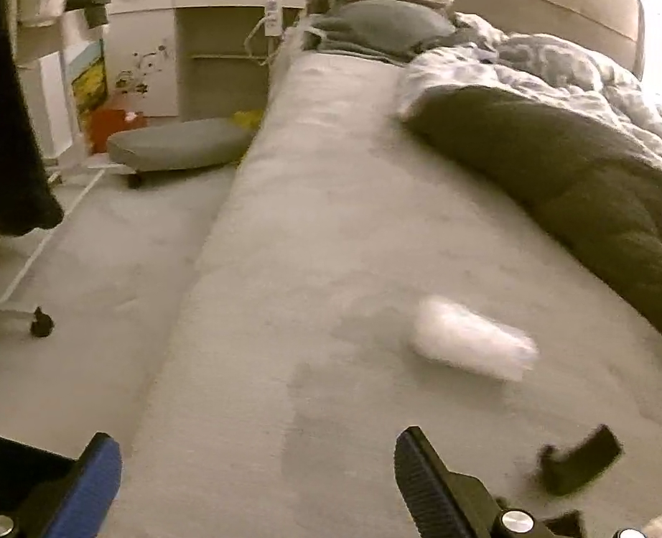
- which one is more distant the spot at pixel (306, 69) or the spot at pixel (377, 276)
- the spot at pixel (306, 69)
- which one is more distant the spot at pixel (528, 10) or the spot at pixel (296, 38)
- the spot at pixel (528, 10)
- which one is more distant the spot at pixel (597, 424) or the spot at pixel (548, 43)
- the spot at pixel (548, 43)
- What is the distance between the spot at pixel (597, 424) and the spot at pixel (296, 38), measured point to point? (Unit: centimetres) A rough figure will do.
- 128 cm
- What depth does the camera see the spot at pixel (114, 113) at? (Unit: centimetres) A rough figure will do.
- 140 cm
